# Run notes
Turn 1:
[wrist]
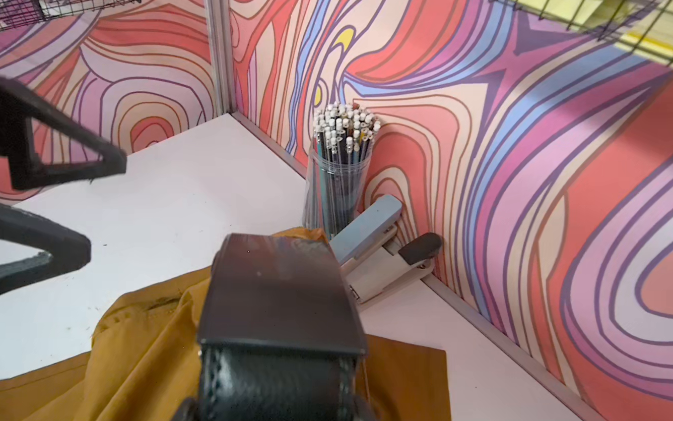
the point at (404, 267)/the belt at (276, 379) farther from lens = point at (404, 267)
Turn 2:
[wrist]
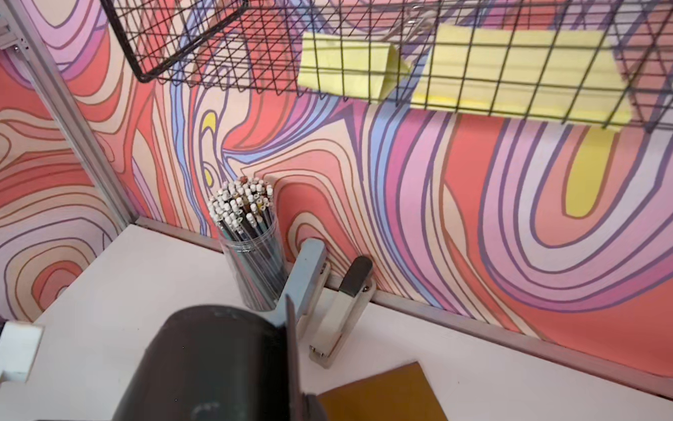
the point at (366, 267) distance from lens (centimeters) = 50.0
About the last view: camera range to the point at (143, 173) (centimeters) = 60.0
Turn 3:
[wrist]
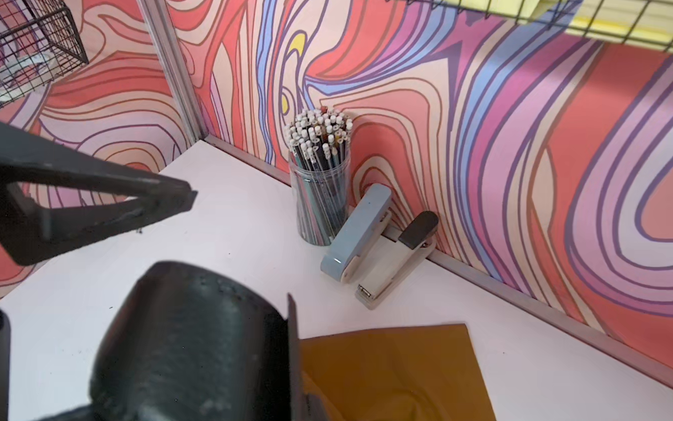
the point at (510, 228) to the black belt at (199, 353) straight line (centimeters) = 48.2
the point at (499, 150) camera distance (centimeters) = 43.3
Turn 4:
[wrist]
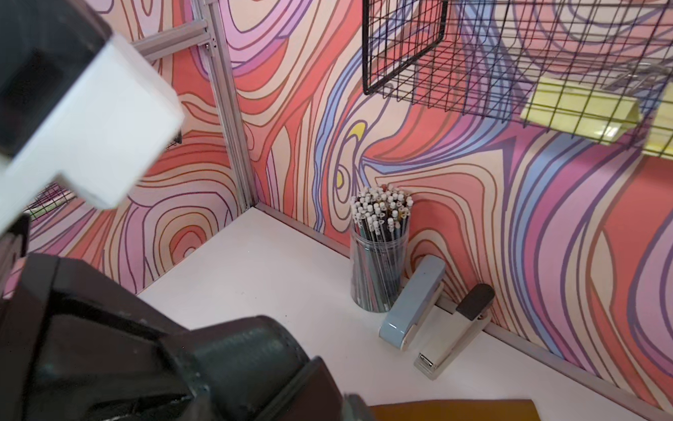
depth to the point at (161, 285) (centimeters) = 62.8
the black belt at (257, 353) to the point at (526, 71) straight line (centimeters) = 41.9
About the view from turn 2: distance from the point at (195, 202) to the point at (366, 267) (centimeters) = 33.4
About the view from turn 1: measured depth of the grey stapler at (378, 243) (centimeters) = 54.1
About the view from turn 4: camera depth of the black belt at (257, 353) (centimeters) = 11.3
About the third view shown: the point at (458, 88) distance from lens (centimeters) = 41.6
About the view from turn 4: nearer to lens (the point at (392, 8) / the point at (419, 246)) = point at (392, 8)
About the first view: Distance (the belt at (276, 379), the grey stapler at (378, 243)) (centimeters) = 47.3
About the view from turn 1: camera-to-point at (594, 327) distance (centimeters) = 43.9
